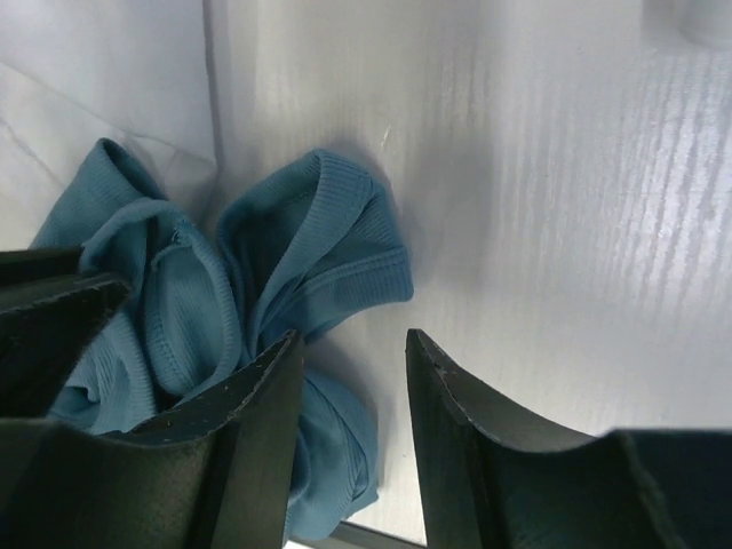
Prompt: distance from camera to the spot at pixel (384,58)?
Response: approximately 149 millimetres

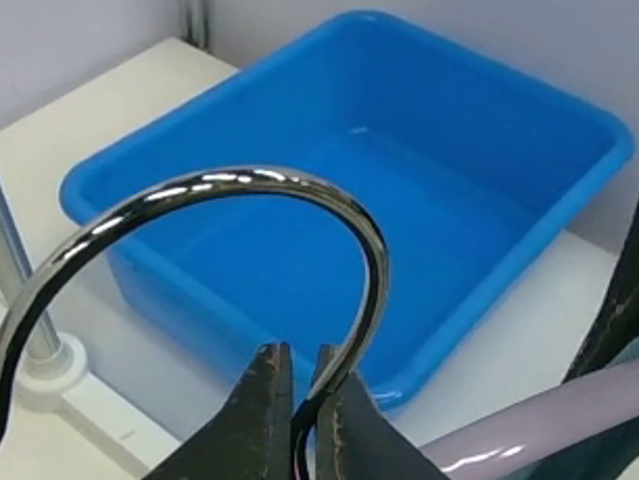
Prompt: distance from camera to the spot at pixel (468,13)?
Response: approximately 774 millimetres

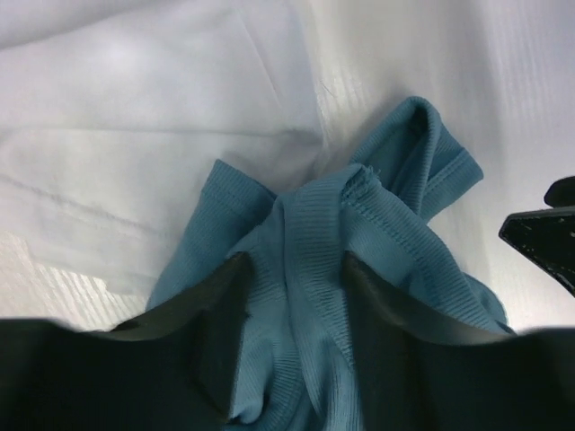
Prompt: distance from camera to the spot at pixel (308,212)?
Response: approximately 137 millimetres

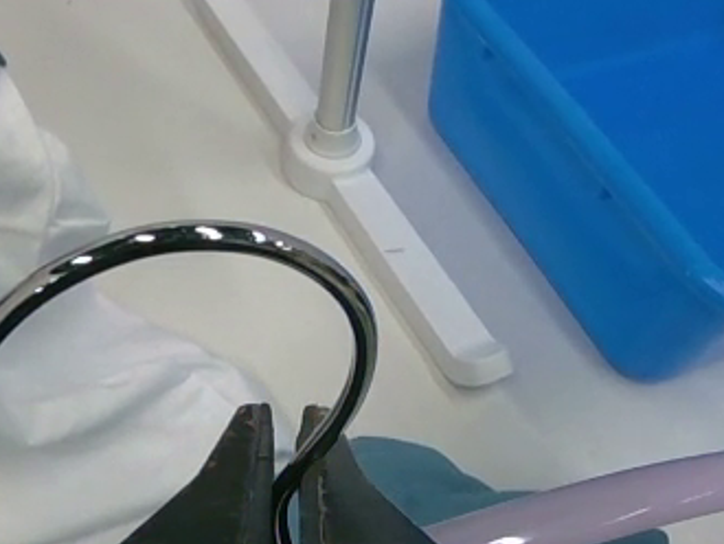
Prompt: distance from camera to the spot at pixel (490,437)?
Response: approximately 468 millimetres

